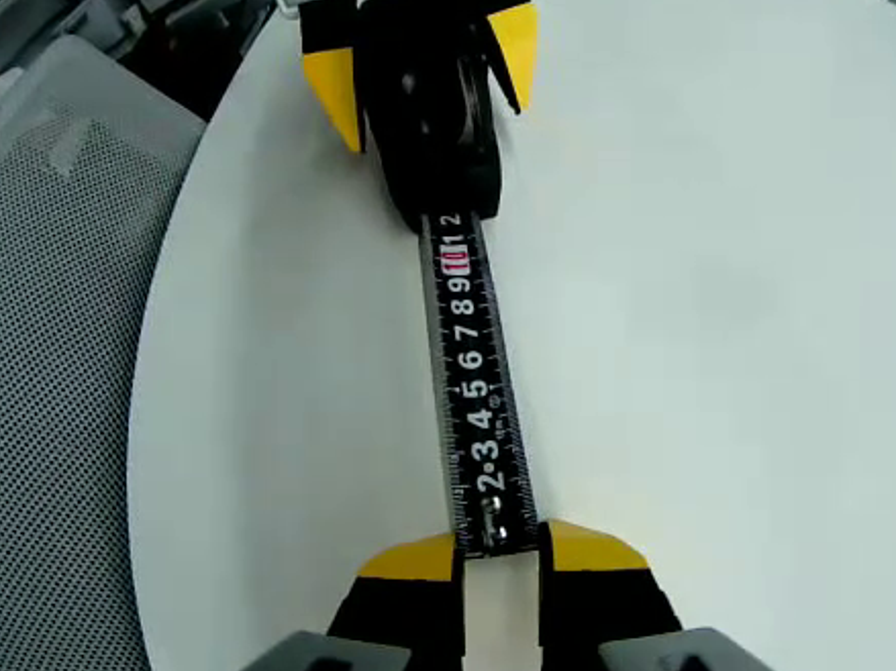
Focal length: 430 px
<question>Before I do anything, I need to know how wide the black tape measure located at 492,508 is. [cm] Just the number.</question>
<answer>2.3</answer>
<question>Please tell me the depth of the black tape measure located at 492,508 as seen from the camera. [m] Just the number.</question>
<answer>0.114</answer>
